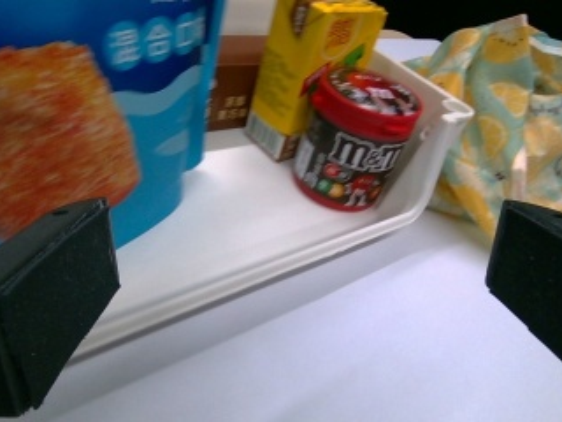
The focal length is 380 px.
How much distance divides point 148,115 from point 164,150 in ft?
0.077

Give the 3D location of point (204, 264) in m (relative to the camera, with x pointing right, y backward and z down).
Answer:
(-0.041, -0.202, 0.028)

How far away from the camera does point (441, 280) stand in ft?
0.771

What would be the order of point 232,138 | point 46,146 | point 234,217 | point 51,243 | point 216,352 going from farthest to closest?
point 232,138, point 234,217, point 216,352, point 46,146, point 51,243

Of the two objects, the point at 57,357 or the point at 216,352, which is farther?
the point at 216,352

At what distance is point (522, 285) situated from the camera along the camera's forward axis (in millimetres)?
83

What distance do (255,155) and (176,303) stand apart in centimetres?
15.0

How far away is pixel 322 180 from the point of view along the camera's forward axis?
0.245 metres

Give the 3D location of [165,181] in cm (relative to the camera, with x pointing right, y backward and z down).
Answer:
(-5.9, -19.6, -1.5)

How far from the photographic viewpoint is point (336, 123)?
0.728 ft

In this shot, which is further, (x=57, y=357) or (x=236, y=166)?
(x=236, y=166)

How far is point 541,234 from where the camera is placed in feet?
0.255

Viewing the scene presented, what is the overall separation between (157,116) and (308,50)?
110 millimetres

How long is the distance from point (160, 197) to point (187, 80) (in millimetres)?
62

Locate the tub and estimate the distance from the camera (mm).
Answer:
(357, 139), 222 mm

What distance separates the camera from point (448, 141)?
0.216 m

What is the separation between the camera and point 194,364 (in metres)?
0.163

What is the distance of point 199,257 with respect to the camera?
204 mm
